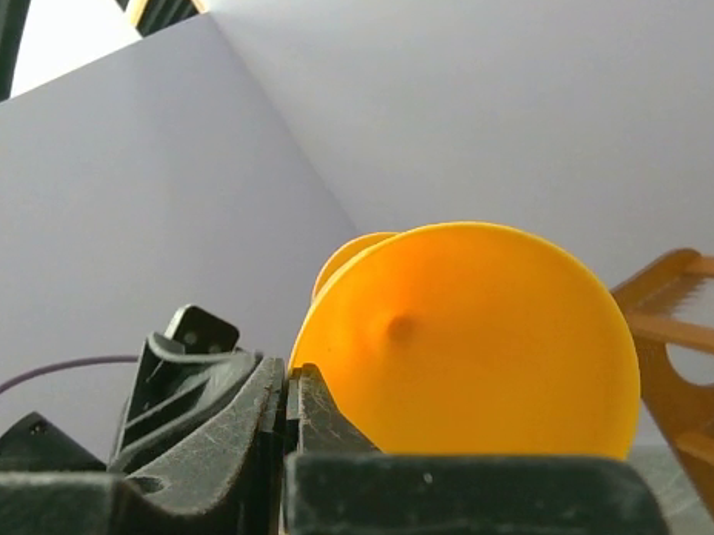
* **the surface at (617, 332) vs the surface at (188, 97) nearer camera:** The surface at (617, 332).
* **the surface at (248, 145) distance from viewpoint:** 962 millimetres.
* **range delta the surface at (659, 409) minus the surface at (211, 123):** -377 millimetres.
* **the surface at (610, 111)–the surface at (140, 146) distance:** 618 millimetres.
